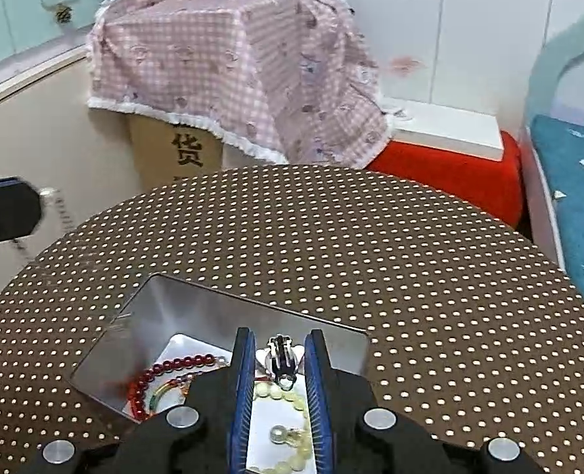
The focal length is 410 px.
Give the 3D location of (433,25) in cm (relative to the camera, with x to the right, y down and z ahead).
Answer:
(52.0, -76.5, 126.8)

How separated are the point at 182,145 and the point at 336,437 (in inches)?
43.99

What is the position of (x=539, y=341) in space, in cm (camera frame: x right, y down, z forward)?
(19.6, 8.2, 27.1)

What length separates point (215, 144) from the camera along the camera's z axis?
105.1cm

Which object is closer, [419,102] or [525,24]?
[525,24]

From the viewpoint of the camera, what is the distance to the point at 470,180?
4.013ft

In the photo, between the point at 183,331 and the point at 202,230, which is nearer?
the point at 183,331

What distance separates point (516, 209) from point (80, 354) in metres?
1.325

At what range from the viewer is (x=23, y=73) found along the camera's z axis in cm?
82.9

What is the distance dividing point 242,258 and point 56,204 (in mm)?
858

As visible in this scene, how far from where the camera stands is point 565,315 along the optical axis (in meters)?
0.287

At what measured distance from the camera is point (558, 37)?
1.076m

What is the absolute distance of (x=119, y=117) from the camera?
1116 mm

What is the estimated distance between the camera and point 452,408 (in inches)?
9.37

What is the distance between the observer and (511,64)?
4.054ft

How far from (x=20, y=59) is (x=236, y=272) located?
0.964 m

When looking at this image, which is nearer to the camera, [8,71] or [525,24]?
[8,71]

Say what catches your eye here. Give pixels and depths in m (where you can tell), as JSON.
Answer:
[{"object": "tin", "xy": [159, 311], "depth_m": 0.263}, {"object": "red bead bracelet", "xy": [173, 370]}, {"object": "pale yellow bead bracelet", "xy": [275, 392]}, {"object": "small dark-and-silver charm", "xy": [282, 354], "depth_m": 0.136}]
